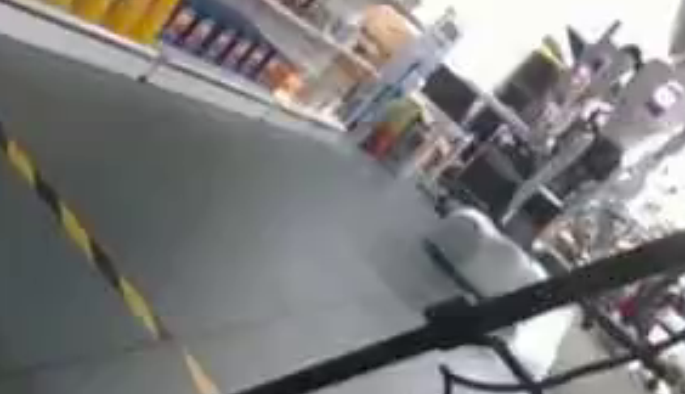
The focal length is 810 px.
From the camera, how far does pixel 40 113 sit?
168.6cm

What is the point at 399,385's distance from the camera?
2.019 metres

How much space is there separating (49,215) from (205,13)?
60.02 inches

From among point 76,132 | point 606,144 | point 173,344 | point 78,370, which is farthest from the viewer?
point 606,144

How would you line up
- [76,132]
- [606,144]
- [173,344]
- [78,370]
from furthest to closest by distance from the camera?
[606,144] → [76,132] → [173,344] → [78,370]

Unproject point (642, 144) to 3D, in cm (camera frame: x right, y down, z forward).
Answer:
(117.0, -20.3, 349.7)

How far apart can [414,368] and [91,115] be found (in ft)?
3.569

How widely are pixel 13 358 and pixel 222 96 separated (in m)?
2.194

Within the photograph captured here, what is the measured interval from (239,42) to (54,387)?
2.196 m

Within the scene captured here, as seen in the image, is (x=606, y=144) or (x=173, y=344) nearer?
(x=173, y=344)

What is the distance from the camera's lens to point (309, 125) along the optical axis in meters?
3.882

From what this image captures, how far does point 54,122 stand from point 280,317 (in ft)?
2.162

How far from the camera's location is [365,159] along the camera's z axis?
476.6cm

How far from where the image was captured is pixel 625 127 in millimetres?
3489

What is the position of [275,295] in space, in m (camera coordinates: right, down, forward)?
(-0.160, 0.228, 1.867)

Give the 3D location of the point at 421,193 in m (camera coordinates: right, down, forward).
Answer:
(0.463, -0.018, 5.208)

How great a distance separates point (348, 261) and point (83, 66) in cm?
103.1

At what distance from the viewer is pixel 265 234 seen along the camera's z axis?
2.200 metres

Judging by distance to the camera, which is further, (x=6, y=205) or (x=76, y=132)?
(x=76, y=132)

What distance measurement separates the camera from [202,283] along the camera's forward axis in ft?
5.237

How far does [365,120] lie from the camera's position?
432.9 cm

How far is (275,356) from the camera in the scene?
1.589 metres

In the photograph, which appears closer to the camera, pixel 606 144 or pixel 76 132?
pixel 76 132
